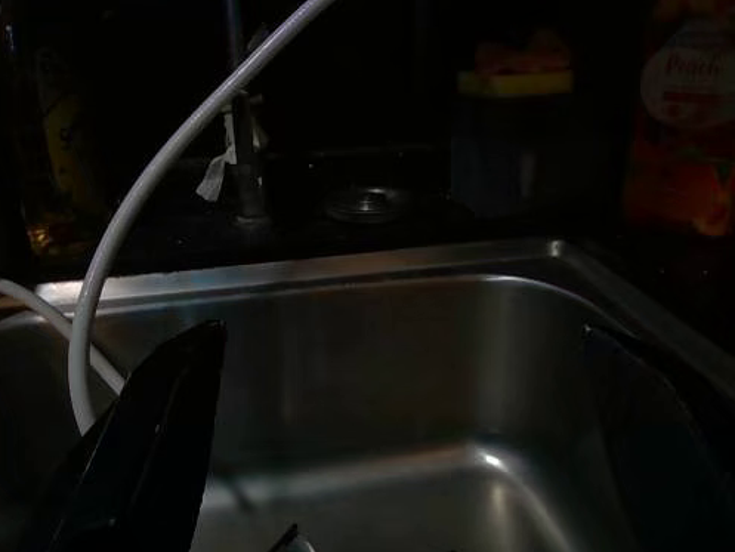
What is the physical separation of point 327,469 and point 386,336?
13.0 cm

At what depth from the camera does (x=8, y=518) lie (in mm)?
446

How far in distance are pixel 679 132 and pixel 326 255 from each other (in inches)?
10.81

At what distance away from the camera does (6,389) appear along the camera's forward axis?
16.75 inches

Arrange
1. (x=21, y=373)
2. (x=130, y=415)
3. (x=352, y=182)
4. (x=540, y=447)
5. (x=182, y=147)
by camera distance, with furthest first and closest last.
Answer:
(x=352, y=182), (x=540, y=447), (x=21, y=373), (x=182, y=147), (x=130, y=415)

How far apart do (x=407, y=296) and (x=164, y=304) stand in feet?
0.60

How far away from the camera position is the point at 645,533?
0.288 feet

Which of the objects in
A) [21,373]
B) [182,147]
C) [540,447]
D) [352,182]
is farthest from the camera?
[352,182]

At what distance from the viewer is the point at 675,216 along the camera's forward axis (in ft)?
1.47

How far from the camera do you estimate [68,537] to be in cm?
6.2

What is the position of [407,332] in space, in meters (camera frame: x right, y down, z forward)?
(0.031, 0.044, 0.477)

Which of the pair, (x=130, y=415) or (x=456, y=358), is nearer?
(x=130, y=415)

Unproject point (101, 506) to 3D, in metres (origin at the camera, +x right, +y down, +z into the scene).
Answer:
(-0.029, 0.025, 0.065)

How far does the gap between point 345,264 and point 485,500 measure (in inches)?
8.69

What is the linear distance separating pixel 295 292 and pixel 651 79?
306mm

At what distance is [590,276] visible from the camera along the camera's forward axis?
456 millimetres

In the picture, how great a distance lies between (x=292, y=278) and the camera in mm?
458

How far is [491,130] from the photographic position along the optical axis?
476mm

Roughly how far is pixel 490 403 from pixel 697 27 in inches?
12.54

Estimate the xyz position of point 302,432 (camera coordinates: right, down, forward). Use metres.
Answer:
(-0.054, 0.129, 0.497)

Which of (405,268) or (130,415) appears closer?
(130,415)

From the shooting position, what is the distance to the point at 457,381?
1.644 ft
